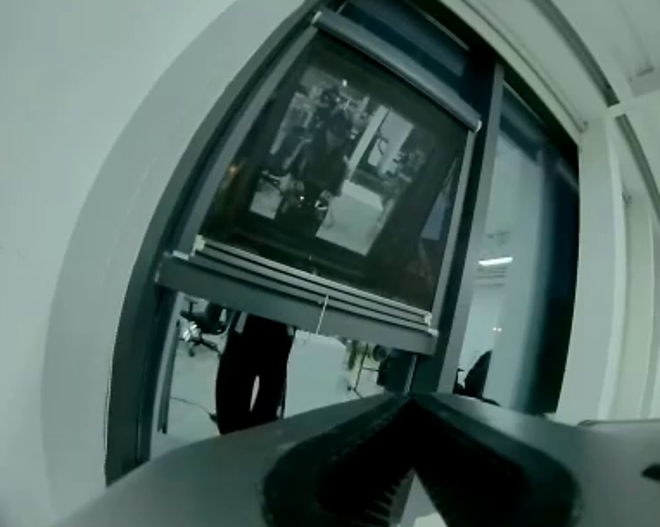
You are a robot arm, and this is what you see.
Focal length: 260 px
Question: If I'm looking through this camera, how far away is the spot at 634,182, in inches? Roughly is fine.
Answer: That's 44 inches.

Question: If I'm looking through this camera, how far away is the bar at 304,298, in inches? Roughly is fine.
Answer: That's 25 inches.

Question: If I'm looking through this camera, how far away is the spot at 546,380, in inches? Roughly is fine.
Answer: That's 44 inches.

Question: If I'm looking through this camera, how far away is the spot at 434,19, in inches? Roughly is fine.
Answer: That's 38 inches.

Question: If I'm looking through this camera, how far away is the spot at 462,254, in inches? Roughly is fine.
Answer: That's 29 inches.

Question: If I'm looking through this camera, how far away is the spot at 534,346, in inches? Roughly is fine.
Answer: That's 44 inches.

